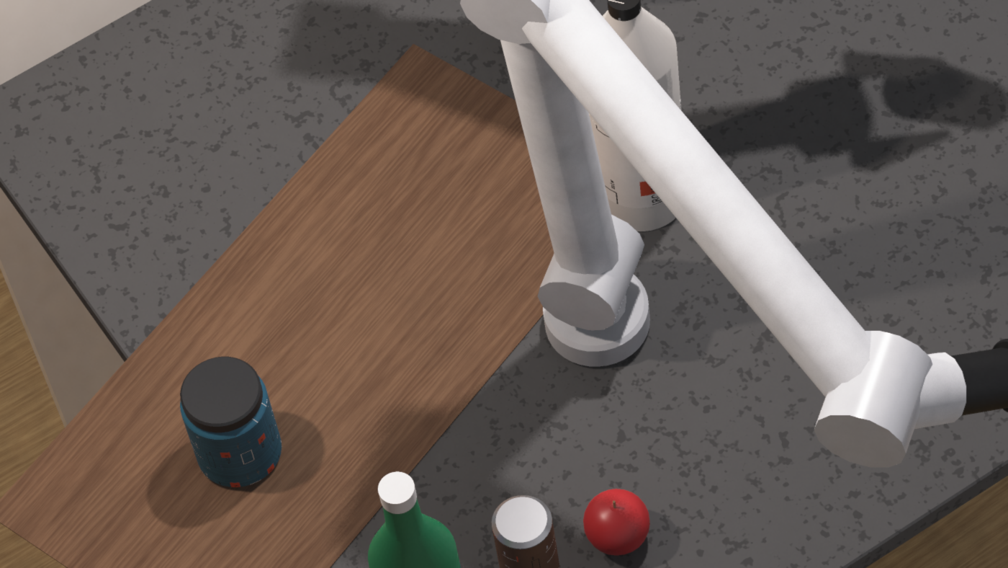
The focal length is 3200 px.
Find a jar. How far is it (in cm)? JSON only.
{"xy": [230, 422], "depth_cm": 288.6}
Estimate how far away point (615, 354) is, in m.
2.998
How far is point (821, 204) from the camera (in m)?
3.095
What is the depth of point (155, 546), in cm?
295.3
